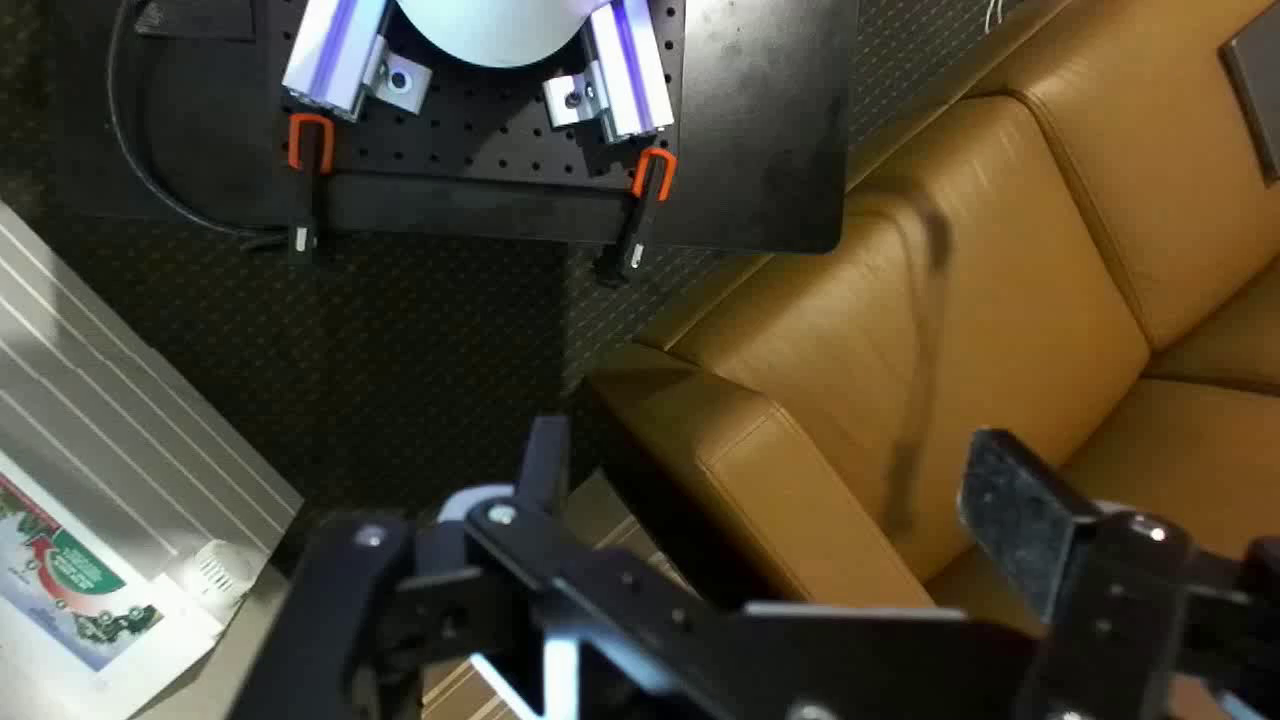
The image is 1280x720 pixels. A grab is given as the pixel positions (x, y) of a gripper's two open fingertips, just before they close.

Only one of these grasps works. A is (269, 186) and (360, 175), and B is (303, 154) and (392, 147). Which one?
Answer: A

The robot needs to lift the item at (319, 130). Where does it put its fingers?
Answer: [[284, 186], [336, 194]]

